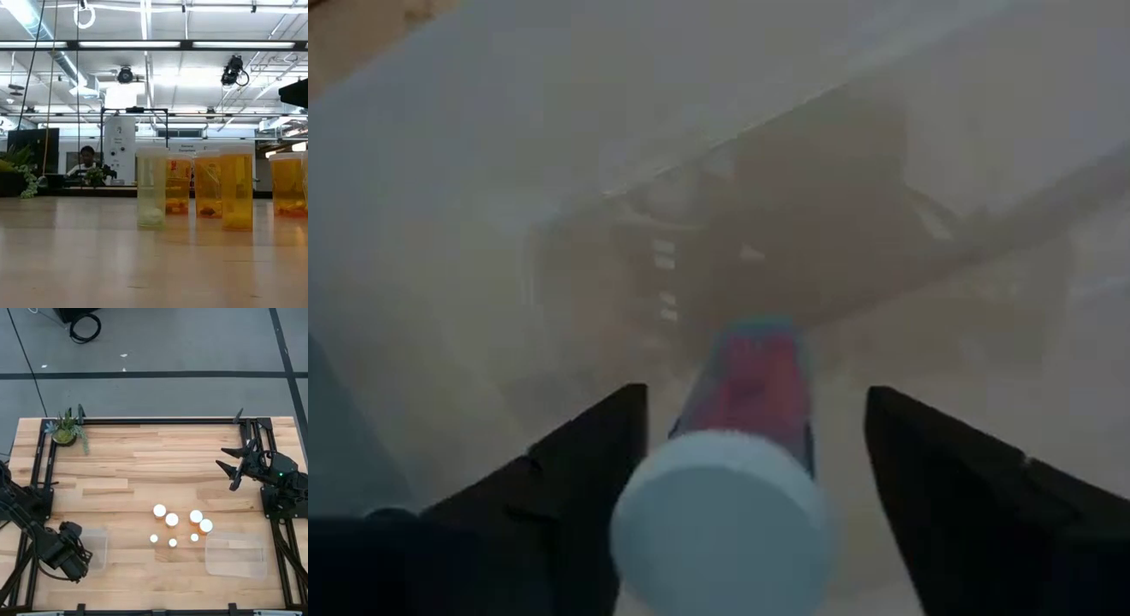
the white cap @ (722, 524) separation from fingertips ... 4.4 centimeters
